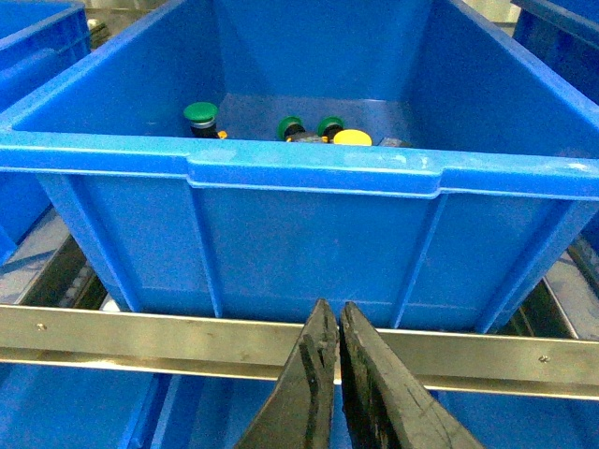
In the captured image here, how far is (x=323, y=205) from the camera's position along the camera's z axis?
203 mm

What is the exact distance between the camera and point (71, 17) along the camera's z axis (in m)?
0.418

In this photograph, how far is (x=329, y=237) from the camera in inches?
8.71

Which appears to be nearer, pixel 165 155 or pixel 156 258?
pixel 165 155

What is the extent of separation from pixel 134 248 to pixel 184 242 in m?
0.039

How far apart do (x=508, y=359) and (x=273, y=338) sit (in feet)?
0.571

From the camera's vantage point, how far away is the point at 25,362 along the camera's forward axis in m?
0.294

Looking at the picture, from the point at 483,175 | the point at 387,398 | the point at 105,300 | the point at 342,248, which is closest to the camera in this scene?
the point at 387,398

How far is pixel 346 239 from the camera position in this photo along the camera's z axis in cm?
22.3

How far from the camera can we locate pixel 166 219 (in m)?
0.222

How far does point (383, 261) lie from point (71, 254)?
0.934 feet

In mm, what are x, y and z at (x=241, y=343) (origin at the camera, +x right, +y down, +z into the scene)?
(-42, 84, 275)

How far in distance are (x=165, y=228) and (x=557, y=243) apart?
0.761 ft

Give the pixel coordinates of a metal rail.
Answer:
(141,331)

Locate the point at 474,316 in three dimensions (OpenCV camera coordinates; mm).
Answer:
(133, 65, 280)

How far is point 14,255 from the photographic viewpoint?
33.0 centimetres

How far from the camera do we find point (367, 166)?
176 millimetres

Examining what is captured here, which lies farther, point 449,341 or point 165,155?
point 449,341
